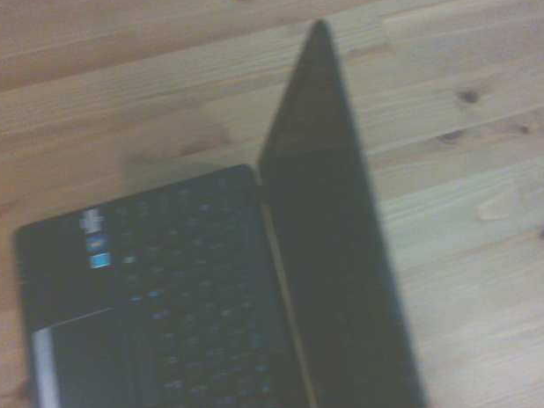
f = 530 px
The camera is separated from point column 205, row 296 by 43 centimetres.
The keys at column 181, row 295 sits 43 centimetres from the camera.
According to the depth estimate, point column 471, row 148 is 50 centimetres from the camera.
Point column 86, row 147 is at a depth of 47 centimetres.
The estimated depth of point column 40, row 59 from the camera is 49 centimetres.
